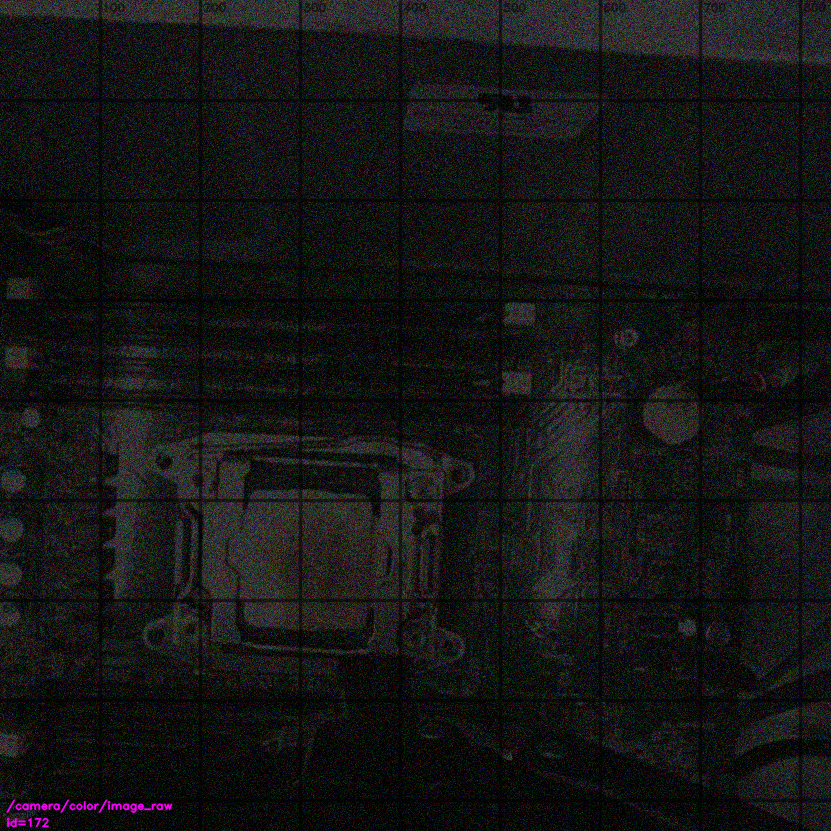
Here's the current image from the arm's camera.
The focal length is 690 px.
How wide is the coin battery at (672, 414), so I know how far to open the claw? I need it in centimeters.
2.4
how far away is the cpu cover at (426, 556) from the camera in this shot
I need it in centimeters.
21.4
